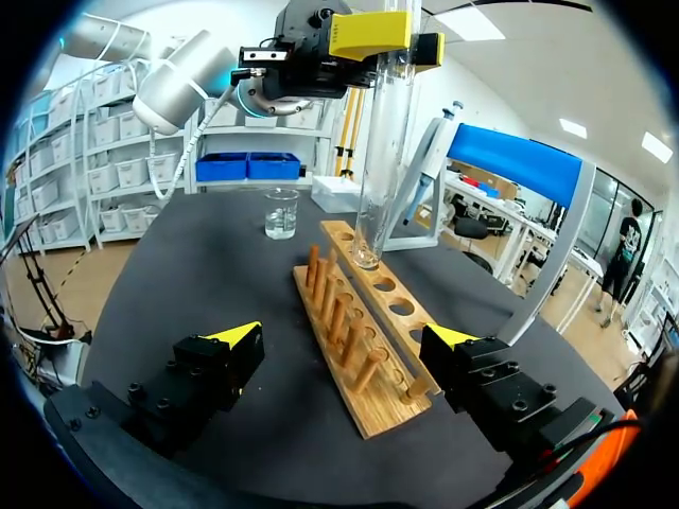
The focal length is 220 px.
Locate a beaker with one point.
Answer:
(281, 211)

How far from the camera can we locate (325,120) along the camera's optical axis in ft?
6.21

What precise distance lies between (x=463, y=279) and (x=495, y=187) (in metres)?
2.92

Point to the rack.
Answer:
(362, 319)

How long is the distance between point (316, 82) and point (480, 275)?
0.44 meters

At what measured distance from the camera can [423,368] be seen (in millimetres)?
121

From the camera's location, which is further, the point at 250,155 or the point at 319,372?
the point at 250,155

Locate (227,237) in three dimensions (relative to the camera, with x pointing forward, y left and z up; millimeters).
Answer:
(385, 221, 20)

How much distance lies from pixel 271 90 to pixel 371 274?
0.20 meters

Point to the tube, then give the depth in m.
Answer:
[382,126], 0.101 m

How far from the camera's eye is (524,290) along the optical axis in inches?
72.10

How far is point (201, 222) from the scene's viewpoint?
0.42m

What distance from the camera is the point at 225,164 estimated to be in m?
1.42

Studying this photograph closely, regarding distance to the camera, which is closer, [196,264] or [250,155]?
[196,264]

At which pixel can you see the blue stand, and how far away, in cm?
(514,160), 21.4 cm

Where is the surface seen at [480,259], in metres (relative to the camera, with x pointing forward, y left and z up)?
(1.397, -0.977, -0.083)

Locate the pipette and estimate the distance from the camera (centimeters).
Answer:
(424,175), 31.8 centimeters

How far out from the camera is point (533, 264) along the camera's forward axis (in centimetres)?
244.8

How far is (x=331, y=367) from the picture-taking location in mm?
190

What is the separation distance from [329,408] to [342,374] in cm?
3.5

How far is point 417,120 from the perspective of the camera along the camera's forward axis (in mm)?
2496

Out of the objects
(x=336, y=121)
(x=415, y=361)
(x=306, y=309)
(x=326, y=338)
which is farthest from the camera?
(x=336, y=121)
